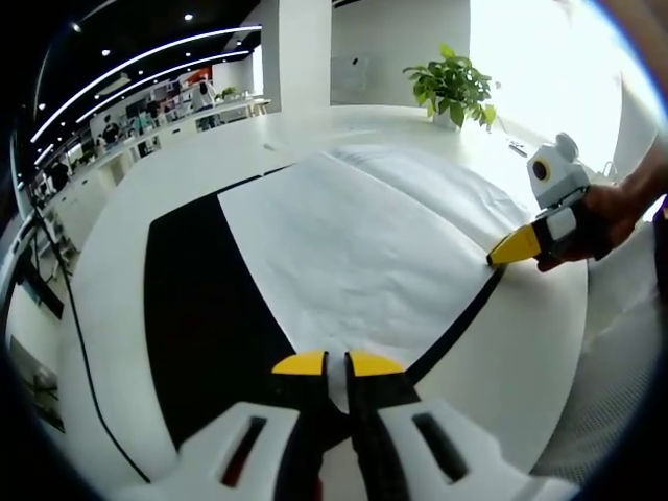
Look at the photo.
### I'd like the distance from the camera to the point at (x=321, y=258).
about 17.8 centimeters

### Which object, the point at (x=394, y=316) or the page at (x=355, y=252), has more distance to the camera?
the page at (x=355, y=252)

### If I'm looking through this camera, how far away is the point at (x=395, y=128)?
about 56.3 centimeters

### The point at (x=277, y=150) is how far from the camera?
about 39.2 centimeters

